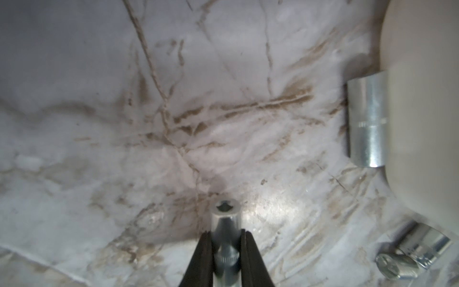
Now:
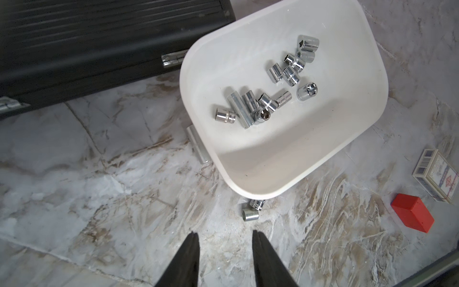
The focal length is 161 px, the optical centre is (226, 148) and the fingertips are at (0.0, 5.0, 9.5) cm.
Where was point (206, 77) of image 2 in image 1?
out of view
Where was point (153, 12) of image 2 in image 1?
out of view
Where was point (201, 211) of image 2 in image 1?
[317, 243]
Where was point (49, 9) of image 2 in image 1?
out of view
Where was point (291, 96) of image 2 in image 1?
out of view
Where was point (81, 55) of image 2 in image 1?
out of view
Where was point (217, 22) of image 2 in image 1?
out of view
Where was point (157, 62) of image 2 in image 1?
out of view
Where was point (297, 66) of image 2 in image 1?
out of view
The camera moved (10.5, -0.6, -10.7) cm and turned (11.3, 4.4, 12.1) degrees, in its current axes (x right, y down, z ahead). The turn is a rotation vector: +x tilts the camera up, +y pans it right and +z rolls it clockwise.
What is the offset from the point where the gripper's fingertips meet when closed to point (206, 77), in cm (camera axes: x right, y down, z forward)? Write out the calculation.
Same point in image 1: out of view, so can't triangulate
Estimated depth ~ 20.5 cm
Right of the camera ~ -2.6 cm
Down from the camera ~ -8.5 cm
From the fingertips = (right, down, depth) - fingertips = (-2.6, -8.5, 20.5) - (0.0, 5.0, 9.5) = (-2.6, -13.5, 11.0) cm
If I closed now, would that point be between the fingertips? no
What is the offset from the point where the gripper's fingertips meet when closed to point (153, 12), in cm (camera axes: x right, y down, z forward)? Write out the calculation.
Same point in image 1: out of view, so can't triangulate
Estimated depth ~ 14.4 cm
Right of the camera ~ -6.5 cm
Down from the camera ~ -11.4 cm
From the fingertips = (right, down, depth) - fingertips = (-6.5, -11.4, 14.4) - (0.0, 5.0, 9.5) = (-6.5, -16.4, 4.9) cm
If I closed now, would that point be between the fingertips? no
